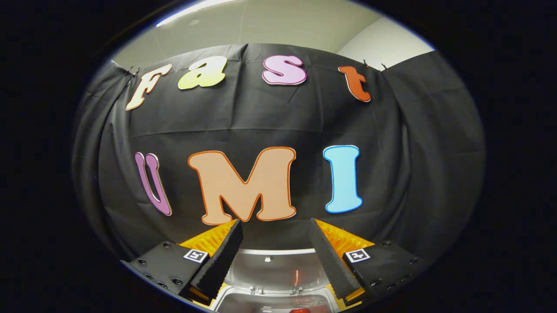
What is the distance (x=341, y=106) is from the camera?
0.50 metres

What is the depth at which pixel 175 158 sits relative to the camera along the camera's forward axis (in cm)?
37.5

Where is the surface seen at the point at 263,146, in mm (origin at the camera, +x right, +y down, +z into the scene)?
(-46, -48, 426)

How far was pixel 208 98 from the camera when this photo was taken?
1.336 feet

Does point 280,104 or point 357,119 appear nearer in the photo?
point 280,104

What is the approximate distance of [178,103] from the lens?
38.6 centimetres

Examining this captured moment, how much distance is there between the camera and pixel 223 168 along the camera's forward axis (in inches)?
15.54

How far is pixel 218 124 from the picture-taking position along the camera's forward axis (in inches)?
16.01

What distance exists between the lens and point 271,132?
0.43m

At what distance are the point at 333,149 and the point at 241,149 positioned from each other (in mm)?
330

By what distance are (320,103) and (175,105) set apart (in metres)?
0.57

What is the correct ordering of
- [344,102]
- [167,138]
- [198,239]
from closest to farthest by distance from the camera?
[198,239] < [167,138] < [344,102]

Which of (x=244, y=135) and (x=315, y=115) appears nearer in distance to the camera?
(x=244, y=135)

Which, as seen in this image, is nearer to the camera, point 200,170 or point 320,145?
point 200,170

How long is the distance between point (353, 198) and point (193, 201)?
599 millimetres

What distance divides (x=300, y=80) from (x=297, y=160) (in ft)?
1.23

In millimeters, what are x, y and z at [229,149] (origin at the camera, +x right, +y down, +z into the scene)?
(-151, -37, 405)

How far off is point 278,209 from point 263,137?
0.921 ft

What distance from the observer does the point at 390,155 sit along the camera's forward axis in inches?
19.36

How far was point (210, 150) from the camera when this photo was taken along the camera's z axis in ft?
1.29

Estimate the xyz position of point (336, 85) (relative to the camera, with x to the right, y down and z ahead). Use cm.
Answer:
(26.4, -38.7, 50.4)

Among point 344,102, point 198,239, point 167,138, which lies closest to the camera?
point 198,239

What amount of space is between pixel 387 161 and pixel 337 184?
28.6cm
